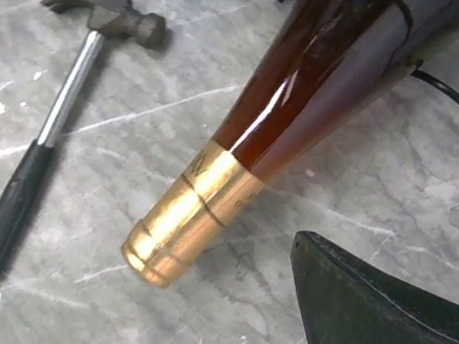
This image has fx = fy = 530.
Suppose the picture is reflected across a vertical line. Would the amber bottle @ (383, 9) then sit to the left or right of the gold cap @ (216, 186)? left
If a sheet were pulled sideways across the picture so it covered the amber bottle @ (383, 9) before the gold cap @ (216, 186), which side would it come from, left or right? right
